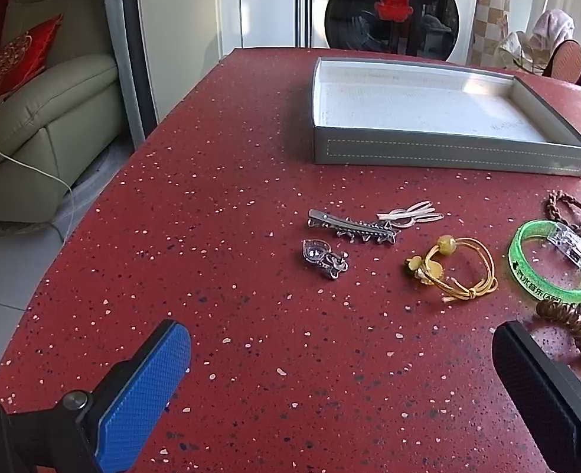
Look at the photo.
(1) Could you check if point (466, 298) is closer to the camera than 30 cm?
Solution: Yes
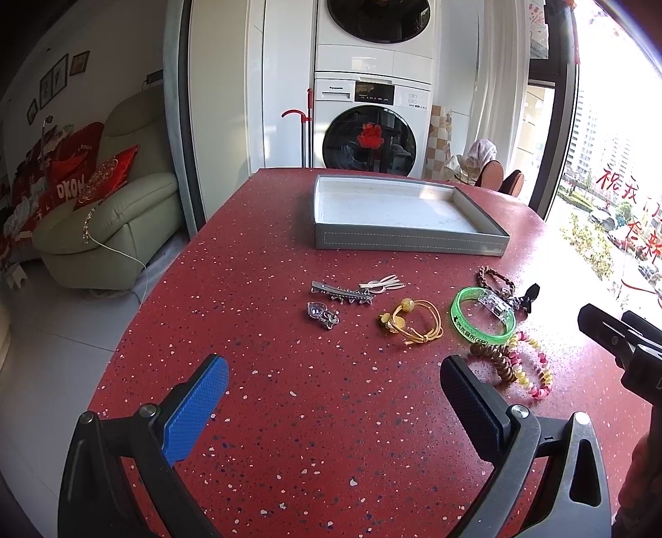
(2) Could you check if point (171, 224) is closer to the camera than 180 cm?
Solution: Yes
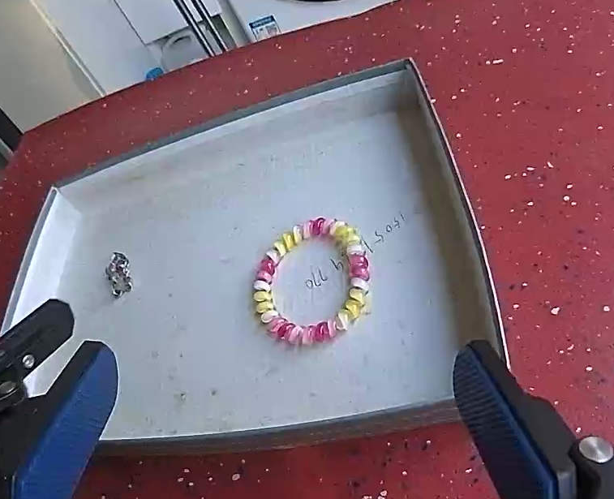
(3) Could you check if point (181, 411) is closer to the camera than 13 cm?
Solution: No
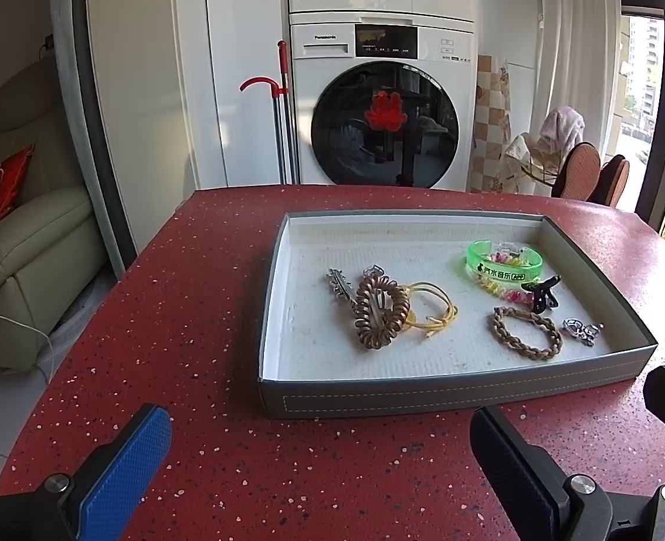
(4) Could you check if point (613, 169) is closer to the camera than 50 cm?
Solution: No
